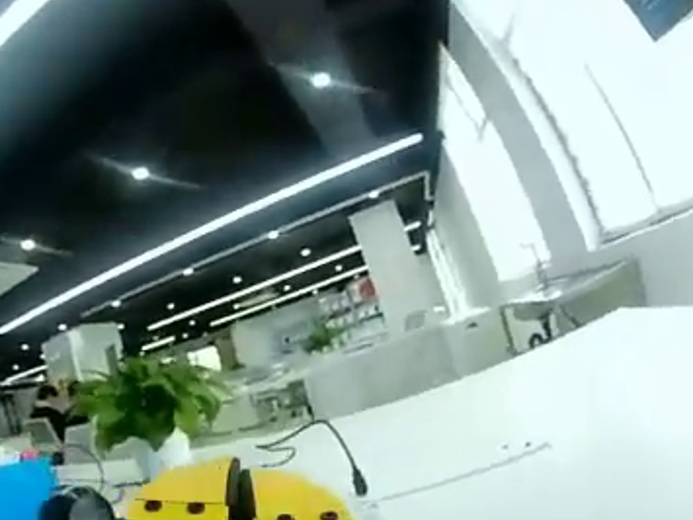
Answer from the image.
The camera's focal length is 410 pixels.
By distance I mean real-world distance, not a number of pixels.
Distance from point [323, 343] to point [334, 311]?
approximately 131.3 cm

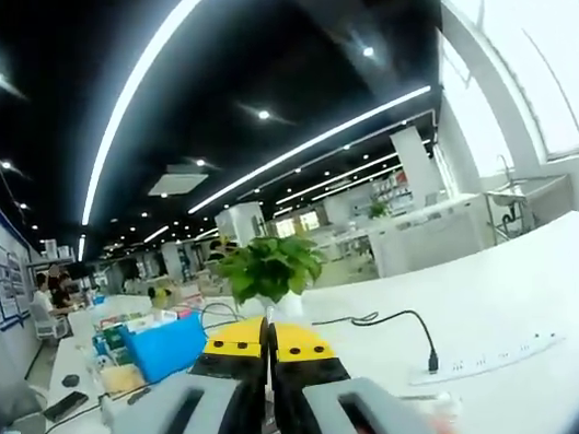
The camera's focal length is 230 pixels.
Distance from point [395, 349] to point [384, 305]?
approximately 24.3 cm

